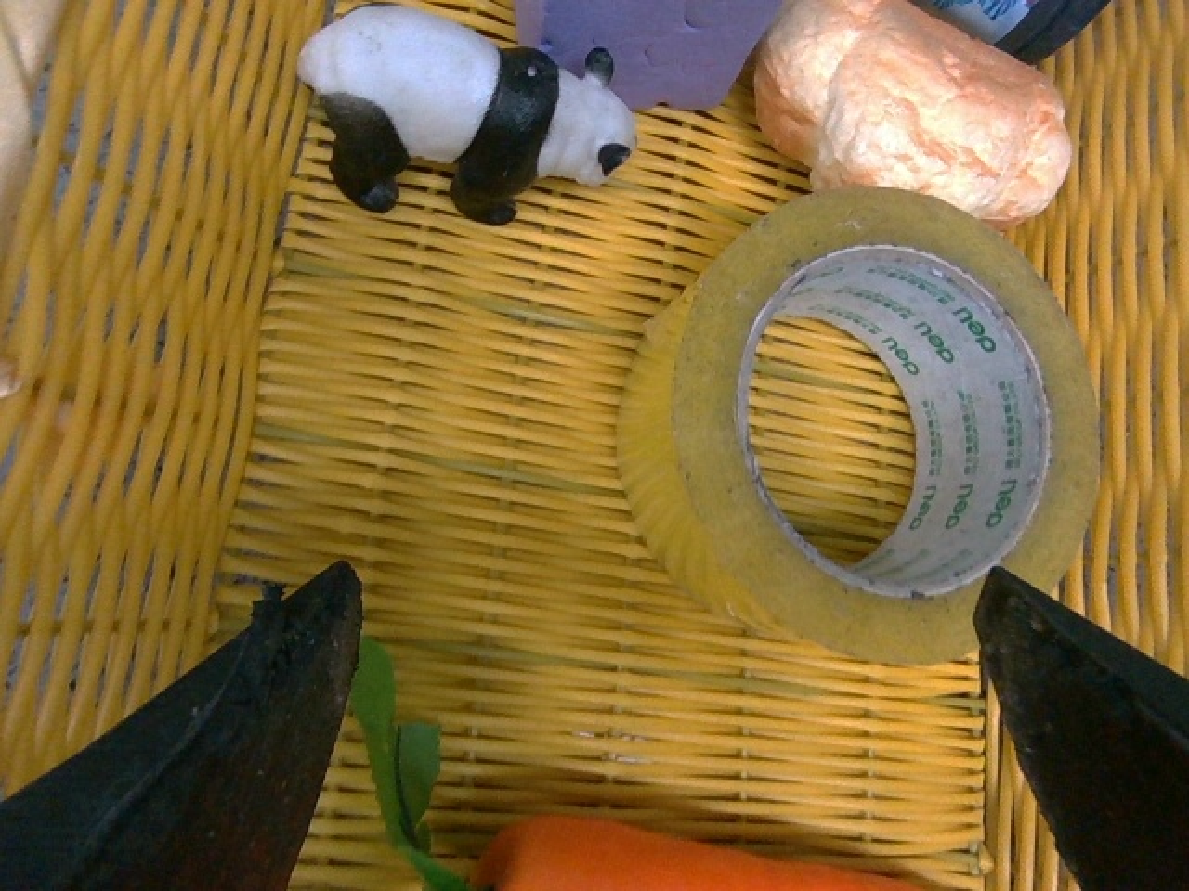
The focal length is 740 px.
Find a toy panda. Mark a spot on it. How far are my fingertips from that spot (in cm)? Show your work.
Where the fingertips would meet: at (669, 591), depth ≈ 10.2 cm
Toy panda: at (465, 112), depth ≈ 16.5 cm
Ahead = object depth - fingertip depth = 16.5 - 10.2 = 6.3 cm
Right of the fingertips ≈ -3.9 cm
Down from the fingertips ≈ -9.6 cm
Straight-line distance = √(ahead² + right² + down²) = √(6.3² + (-3.9)² + (-9.6)²) = 12.1 cm
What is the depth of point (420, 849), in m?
0.168
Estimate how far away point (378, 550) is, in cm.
18.1
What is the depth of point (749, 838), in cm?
19.4
